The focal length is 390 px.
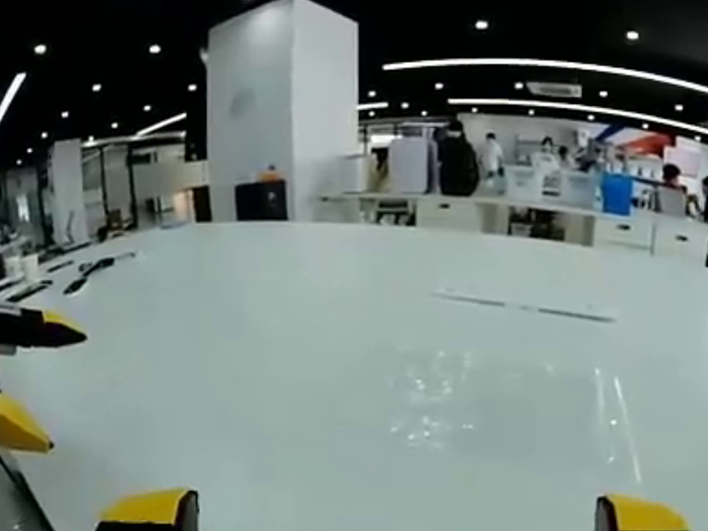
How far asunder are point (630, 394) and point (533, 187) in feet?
6.93

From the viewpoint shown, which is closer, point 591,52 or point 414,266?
point 414,266

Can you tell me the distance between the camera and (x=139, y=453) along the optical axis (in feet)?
0.89

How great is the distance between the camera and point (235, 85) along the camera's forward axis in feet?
9.17

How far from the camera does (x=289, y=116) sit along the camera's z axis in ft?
8.57

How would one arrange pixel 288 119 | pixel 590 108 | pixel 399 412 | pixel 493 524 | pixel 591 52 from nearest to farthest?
pixel 493 524
pixel 399 412
pixel 288 119
pixel 591 52
pixel 590 108

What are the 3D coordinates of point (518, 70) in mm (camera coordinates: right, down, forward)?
(2195, -2823, 4607)

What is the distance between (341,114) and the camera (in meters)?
3.06

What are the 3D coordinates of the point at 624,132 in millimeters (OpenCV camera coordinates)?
(4389, -2409, 5063)

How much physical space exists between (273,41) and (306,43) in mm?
250

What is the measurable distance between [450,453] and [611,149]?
17.674 feet

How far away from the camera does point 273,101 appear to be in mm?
2656

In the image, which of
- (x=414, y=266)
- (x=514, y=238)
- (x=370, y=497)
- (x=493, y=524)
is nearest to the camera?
(x=493, y=524)

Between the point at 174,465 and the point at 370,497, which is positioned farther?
the point at 174,465

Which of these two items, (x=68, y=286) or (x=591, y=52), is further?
(x=591, y=52)

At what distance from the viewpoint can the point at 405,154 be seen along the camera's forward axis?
250.3 centimetres

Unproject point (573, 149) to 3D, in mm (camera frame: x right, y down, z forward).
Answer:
(3489, -2019, 5411)

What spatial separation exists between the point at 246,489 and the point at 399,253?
779mm

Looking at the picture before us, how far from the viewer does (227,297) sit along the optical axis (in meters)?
0.68

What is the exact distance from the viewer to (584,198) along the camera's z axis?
7.132ft

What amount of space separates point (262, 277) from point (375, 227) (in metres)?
0.65

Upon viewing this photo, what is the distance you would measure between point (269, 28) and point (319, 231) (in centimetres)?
217.5

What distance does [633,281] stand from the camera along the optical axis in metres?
0.72
